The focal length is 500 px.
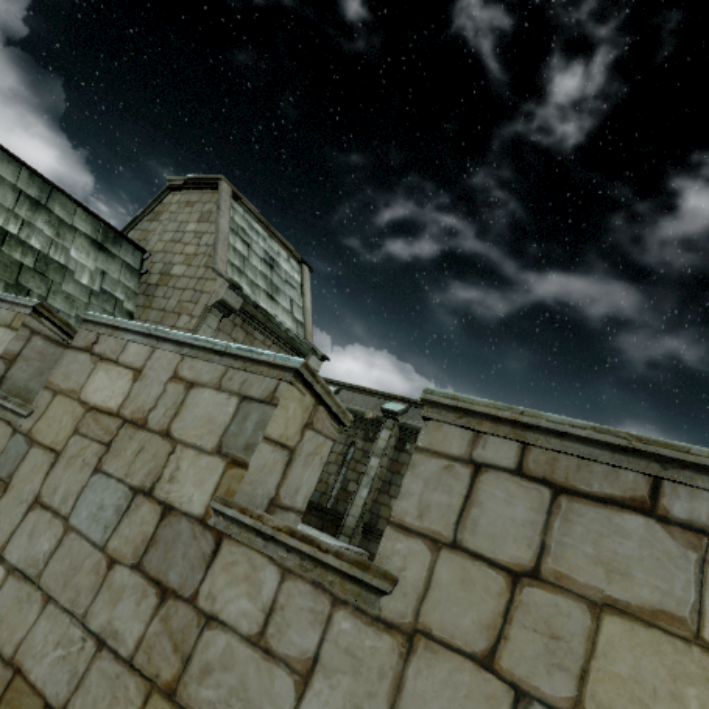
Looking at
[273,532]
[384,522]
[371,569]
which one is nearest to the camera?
[371,569]

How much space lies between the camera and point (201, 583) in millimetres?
2595

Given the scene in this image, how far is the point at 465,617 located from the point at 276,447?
138 centimetres

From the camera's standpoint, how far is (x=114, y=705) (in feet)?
8.27

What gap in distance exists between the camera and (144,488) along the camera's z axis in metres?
3.09

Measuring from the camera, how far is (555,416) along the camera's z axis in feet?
6.71

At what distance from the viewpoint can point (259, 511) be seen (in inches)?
103

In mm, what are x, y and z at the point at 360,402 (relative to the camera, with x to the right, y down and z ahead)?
(326, 1816, 18846)

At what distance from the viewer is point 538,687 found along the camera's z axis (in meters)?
1.68

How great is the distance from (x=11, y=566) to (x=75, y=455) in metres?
0.72

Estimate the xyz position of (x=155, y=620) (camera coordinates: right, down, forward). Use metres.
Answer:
(-0.97, 1.32, 2.62)

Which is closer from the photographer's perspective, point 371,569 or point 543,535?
point 543,535

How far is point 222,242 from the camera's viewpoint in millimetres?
13593

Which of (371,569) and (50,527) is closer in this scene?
(371,569)

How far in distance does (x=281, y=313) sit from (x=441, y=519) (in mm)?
13582

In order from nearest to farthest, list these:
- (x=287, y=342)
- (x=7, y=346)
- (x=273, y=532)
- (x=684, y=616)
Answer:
(x=684, y=616) → (x=273, y=532) → (x=7, y=346) → (x=287, y=342)

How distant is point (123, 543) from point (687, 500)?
2.82 meters

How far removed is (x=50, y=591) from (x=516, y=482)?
9.03 feet

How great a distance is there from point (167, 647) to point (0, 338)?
361cm

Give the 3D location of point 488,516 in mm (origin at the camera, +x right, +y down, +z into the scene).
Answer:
(559, 667, 2017)

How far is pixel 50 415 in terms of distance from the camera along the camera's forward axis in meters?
3.91

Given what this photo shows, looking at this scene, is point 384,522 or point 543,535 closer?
point 543,535

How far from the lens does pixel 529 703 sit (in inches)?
65.9
